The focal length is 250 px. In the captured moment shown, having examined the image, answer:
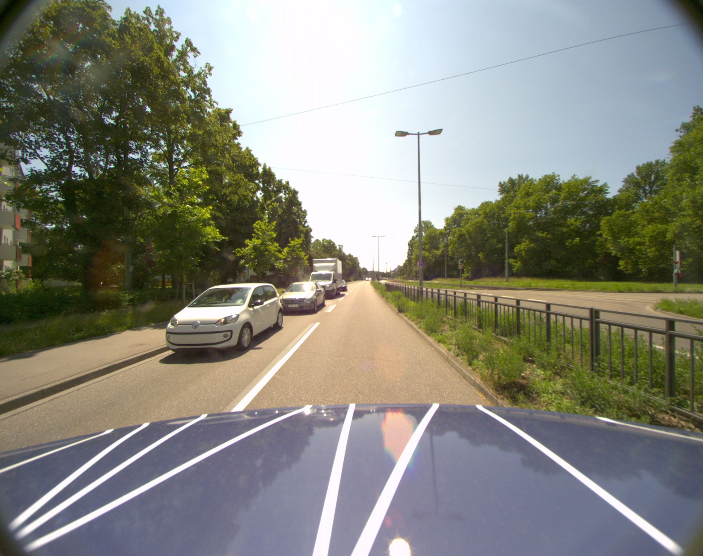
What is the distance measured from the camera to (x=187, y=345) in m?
4.85

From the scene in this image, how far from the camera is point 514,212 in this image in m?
54.4

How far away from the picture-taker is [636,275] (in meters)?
43.4

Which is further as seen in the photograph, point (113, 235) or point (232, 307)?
point (113, 235)

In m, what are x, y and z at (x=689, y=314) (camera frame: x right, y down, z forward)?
(12.03, 1.20, 8.84)

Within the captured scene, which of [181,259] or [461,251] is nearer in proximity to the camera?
[181,259]

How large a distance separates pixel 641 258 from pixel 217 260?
5762 cm

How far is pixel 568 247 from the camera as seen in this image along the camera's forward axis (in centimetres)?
4918

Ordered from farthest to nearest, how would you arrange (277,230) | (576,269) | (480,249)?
(480,249)
(576,269)
(277,230)

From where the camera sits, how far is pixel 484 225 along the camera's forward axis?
6875 centimetres

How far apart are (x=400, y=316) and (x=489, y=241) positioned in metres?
62.8

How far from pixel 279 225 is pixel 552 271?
61.2m

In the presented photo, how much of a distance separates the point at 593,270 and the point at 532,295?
46.0m

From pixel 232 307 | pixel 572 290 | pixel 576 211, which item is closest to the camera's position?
pixel 232 307

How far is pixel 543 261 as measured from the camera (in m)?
52.2

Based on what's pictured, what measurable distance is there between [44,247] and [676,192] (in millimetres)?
93319

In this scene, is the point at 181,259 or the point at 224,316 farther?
the point at 181,259

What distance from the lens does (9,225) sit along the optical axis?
1933cm

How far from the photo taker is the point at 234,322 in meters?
5.13

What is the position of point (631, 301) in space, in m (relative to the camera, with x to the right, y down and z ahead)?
(15.79, 1.17, 14.00)

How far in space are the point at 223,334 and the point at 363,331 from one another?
4014 mm

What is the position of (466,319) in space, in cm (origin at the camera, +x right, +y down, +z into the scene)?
(312, 106, 675)

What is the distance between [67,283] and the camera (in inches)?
2530
